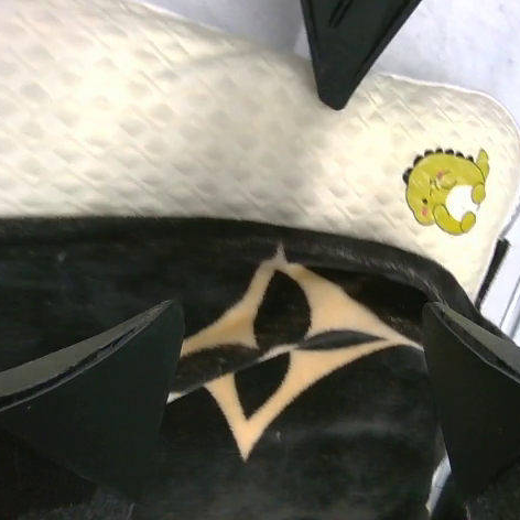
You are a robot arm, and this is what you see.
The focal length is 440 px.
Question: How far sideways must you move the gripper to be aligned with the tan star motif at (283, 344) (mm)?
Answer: 15 mm left

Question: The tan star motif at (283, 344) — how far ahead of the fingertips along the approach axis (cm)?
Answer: 3.4 cm

